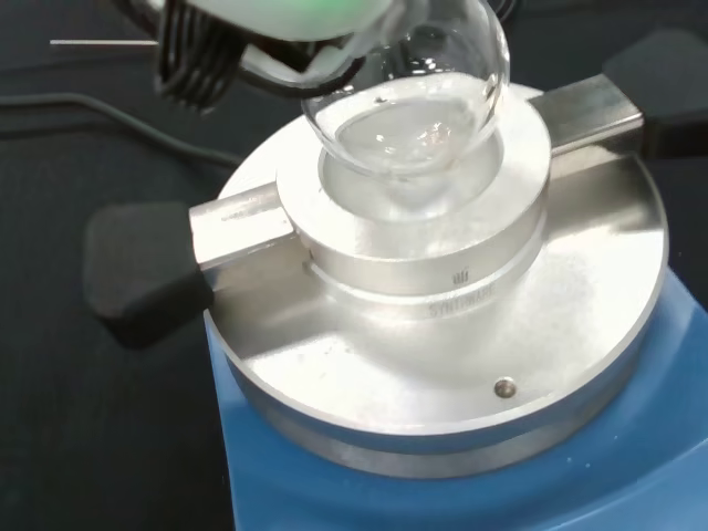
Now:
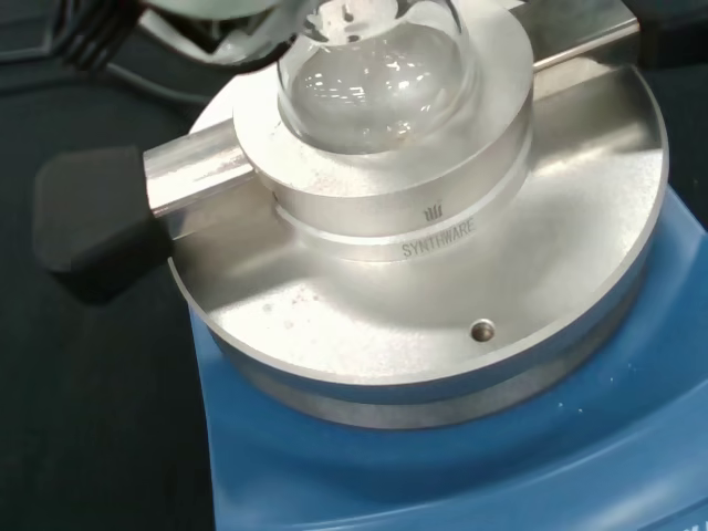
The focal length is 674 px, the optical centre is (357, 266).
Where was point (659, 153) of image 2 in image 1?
[660, 233]
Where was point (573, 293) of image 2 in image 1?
[586, 357]
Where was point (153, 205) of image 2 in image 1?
[199, 259]
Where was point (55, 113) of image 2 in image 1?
[66, 159]
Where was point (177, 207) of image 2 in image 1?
[222, 261]
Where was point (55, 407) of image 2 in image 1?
[60, 449]
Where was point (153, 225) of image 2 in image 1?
[198, 277]
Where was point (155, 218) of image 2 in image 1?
[201, 271]
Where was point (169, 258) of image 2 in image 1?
[207, 308]
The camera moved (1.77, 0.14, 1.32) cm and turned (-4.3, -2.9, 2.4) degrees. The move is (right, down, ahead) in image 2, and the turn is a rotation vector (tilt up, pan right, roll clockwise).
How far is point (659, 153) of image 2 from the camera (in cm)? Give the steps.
In image 1: (660, 233)
Lens distortion: small
Corrected for the turn = (660, 233) rotated by (4.3, 2.9, -2.4) degrees = (702, 167)
Shift in x = 702 - 659 = 43 px
Pixels from centre = 702 - 357 = 345 px
Depth = (focal length × move right - pixels from centre × move ahead) / shift = (674 × 1.77 - 345 × 1.32) / 43 = (1192.98 - 455.4) / 43 = 737.58 / 43 = 17.2 cm
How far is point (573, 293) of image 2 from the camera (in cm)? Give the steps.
In image 1: (586, 357)
Lens distortion: small
Corrected for the turn = (586, 357) rotated by (4.3, 2.9, -2.4) degrees = (626, 297)
Shift in x = 626 - 573 = 53 px
Pixels from centre = 626 - 357 = 269 px
Depth = (focal length × move right - pixels from centre × move ahead) / shift = (674 × 1.77 - 269 × 1.32) / 53 = (1192.98 - 355.08) / 53 = 837.9 / 53 = 15.8 cm
